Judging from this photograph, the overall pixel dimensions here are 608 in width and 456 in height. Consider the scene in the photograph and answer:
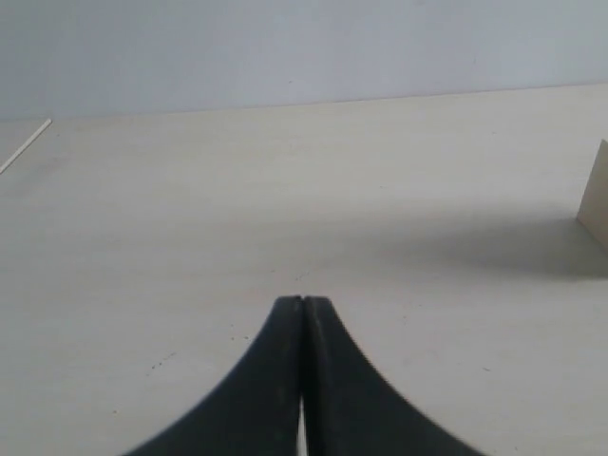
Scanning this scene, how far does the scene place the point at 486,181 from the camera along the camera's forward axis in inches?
18.69

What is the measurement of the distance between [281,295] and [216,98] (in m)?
0.38

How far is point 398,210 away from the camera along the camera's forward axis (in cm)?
44.4

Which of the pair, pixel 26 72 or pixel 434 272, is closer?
pixel 434 272

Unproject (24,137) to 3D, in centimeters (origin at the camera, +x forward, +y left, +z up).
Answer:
(62.4, 36.7, 9.2)

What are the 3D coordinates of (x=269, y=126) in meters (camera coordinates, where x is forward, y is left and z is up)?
(0.612, 0.043, 0.105)

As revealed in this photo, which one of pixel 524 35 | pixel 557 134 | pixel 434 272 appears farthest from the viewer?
pixel 524 35

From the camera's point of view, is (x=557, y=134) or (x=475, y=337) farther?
(x=557, y=134)

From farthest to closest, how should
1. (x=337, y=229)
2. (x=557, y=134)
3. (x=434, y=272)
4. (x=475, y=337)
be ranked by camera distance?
(x=557, y=134)
(x=337, y=229)
(x=434, y=272)
(x=475, y=337)

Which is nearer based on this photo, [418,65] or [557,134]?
[557,134]

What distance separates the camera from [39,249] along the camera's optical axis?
1.412 feet

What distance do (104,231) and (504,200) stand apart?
0.38 metres

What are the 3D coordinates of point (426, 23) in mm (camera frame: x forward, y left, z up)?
(601, -158, 234)

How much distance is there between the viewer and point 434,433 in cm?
6.4

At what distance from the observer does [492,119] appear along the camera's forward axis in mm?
585

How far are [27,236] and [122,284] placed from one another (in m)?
0.13

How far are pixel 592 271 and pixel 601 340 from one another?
7.0cm

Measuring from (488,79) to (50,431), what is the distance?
628 millimetres

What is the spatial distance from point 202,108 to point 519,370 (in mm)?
522

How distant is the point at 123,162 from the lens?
1.819 feet

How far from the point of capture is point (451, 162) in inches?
19.99

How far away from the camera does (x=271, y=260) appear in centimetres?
39.7

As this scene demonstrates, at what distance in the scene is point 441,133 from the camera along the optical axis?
56.4 centimetres
